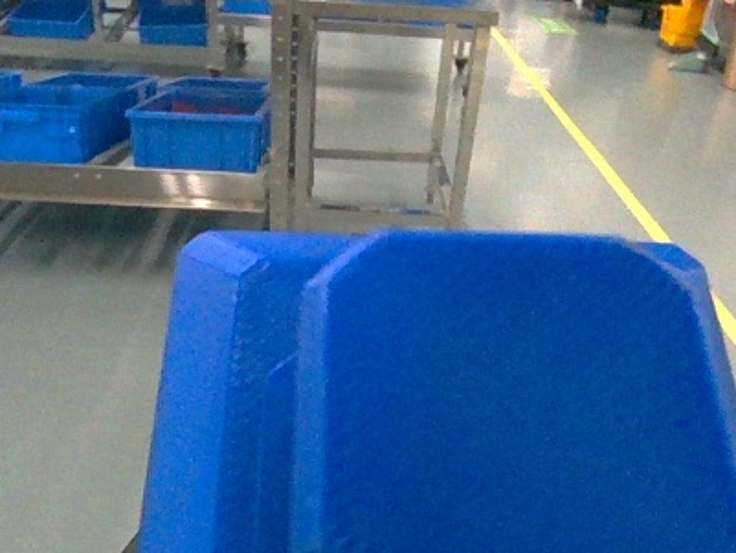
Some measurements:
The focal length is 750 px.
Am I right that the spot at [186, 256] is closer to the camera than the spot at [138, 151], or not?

Yes

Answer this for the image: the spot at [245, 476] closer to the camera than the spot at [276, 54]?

Yes

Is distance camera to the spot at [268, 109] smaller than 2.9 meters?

Yes

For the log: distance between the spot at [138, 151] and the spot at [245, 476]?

2.03 meters

